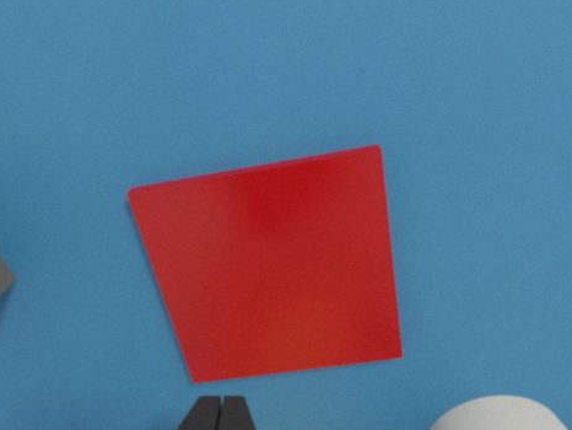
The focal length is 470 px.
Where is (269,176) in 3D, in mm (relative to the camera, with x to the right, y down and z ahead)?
(-5, -11, 131)

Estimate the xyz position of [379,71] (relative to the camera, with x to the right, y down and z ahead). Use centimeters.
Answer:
(2.4, -3.7, 12.4)

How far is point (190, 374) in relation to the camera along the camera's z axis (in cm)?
16.1

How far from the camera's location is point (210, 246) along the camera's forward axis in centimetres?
14.0

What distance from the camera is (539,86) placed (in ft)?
0.410

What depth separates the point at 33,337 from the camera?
162 mm

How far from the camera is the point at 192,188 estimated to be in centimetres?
13.3

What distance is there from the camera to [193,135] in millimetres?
132

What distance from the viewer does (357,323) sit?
0.495 ft

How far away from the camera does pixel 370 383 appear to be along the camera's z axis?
6.59 inches
